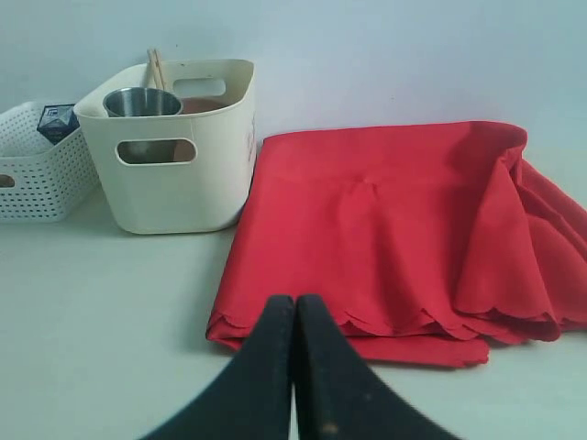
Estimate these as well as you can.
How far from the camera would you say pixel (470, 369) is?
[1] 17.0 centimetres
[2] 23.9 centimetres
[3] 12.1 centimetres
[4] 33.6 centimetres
[4]
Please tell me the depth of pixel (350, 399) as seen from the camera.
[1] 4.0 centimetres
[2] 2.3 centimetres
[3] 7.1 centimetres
[3]
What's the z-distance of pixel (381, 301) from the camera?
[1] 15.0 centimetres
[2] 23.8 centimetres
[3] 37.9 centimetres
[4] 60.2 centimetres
[3]
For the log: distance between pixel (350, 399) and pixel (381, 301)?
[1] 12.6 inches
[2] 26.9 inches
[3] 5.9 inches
[1]
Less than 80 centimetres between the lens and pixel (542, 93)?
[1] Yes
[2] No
[1]
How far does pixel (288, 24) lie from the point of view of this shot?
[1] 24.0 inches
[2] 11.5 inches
[1]
